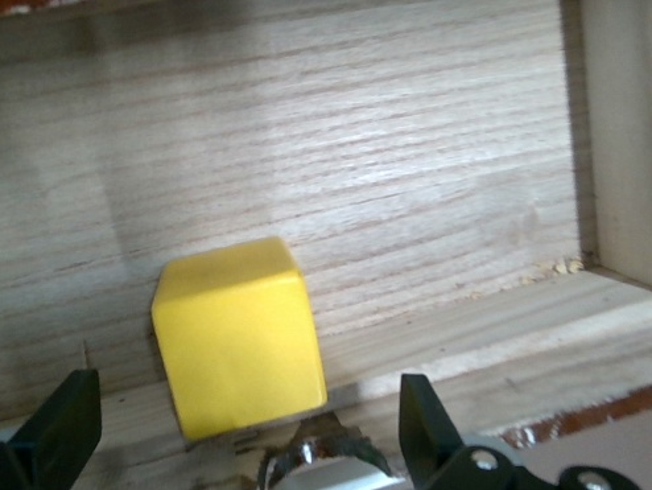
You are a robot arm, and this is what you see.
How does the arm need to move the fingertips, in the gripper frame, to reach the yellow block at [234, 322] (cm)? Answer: Left by 0.7 centimeters, up by 1.9 centimeters and forward by 0.7 centimeters
